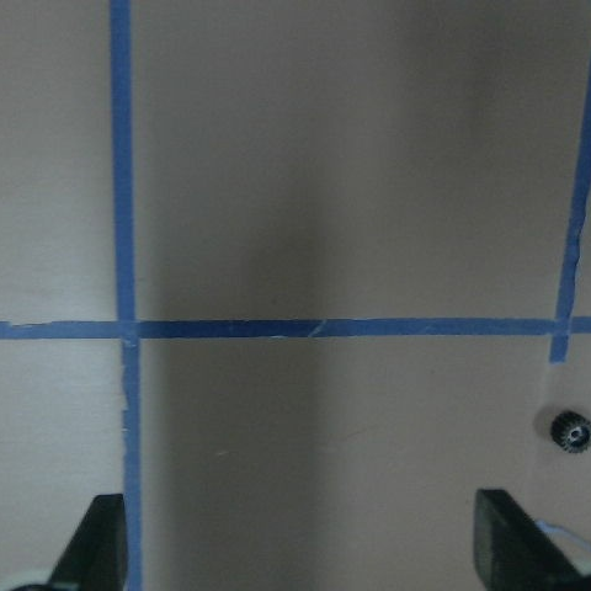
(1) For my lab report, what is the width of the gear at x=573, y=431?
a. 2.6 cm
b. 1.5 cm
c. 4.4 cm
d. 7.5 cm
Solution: a
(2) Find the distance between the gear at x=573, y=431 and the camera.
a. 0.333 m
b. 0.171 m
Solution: a
